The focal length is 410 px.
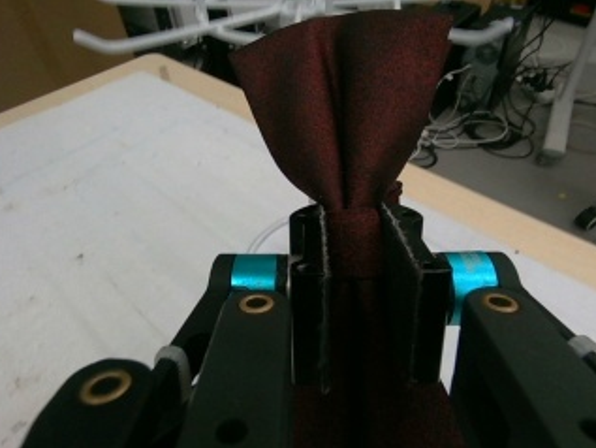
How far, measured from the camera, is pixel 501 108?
1.63 meters

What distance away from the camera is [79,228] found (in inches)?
15.77

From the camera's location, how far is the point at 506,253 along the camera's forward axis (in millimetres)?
333

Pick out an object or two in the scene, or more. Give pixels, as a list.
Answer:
- bow tie (345, 102)

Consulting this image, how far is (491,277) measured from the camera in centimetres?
8.1

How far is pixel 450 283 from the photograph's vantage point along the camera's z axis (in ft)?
0.25

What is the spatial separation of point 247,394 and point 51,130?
599 mm

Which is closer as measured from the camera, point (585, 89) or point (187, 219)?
point (187, 219)

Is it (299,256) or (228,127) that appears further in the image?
(228,127)

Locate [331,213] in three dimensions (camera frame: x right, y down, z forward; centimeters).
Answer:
(0.9, -0.3, 10.5)

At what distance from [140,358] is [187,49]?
203.0 cm

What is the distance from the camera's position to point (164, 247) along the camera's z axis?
0.37 m

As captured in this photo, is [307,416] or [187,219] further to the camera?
[187,219]

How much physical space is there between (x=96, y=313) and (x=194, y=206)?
134 millimetres

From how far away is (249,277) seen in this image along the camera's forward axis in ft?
0.28

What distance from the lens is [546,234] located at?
368 millimetres

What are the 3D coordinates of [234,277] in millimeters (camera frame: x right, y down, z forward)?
(-13, 11, 87)

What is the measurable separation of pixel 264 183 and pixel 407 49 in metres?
0.34
